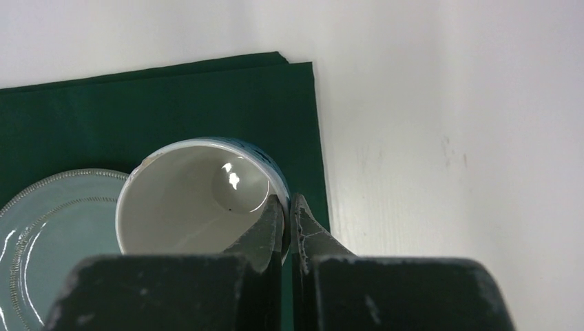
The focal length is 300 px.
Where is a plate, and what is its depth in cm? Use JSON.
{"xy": [57, 218], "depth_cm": 28.3}
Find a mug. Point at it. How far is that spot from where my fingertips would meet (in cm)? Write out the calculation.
Where the fingertips would meet: pixel (287, 200), depth ≈ 15.0 cm
Mug: pixel (197, 189), depth ≈ 18.7 cm
Ahead = object depth - fingertip depth = 18.7 - 15.0 = 3.7 cm
Right of the fingertips ≈ -5.7 cm
Down from the fingertips ≈ -0.2 cm
Straight-line distance = sqrt(ahead^2 + right^2 + down^2) = sqrt(3.7^2 + (-5.7)^2 + (-0.2)^2) = 6.8 cm
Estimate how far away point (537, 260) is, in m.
0.32
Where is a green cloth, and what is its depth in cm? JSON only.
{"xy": [94, 122], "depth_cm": 28.7}
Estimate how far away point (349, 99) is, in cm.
30.1
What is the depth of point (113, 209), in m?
0.28
